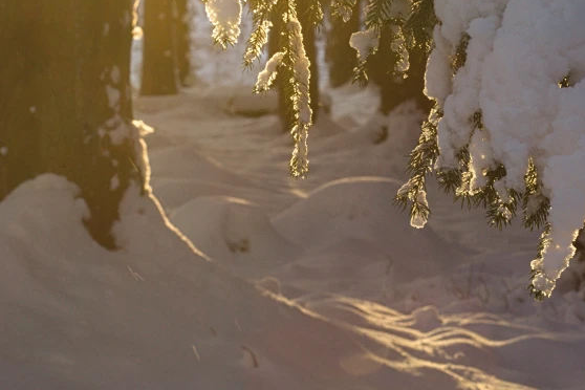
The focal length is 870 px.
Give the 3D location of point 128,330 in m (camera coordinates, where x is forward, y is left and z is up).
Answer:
(5.25, 0.98, -0.81)

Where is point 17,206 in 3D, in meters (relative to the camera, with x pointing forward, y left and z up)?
(5.62, 1.76, -0.07)

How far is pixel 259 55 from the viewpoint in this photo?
3472mm

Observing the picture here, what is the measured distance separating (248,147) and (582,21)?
40.6 ft

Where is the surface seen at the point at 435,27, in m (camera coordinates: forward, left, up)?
(3.18, -0.52, 0.61)

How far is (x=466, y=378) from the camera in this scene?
19.7 feet

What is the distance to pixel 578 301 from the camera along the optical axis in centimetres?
824

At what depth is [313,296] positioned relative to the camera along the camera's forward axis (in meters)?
7.75

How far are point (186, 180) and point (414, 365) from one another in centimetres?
515

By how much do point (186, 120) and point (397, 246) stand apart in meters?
8.86

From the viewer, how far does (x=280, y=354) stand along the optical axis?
18.7ft

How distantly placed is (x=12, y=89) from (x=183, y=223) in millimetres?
3335

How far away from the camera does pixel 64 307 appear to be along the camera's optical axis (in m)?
5.16

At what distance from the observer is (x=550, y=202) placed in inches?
106

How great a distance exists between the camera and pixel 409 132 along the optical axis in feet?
44.9

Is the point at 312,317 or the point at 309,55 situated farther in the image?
the point at 309,55

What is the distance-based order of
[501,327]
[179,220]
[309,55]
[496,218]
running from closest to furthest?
[496,218], [501,327], [179,220], [309,55]

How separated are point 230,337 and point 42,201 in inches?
58.6

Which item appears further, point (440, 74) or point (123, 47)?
point (123, 47)

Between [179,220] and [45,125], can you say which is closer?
[45,125]

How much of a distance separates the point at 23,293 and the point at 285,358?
170 centimetres

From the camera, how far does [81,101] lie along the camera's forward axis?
580 cm

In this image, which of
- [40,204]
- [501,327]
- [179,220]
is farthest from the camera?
[179,220]
